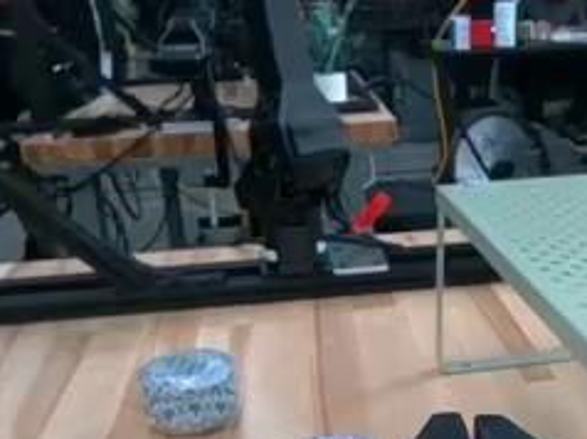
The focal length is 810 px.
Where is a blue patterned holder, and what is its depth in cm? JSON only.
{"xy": [191, 378], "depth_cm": 51.2}
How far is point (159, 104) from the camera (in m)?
1.80
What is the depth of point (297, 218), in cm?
72.9
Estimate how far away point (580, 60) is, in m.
4.46
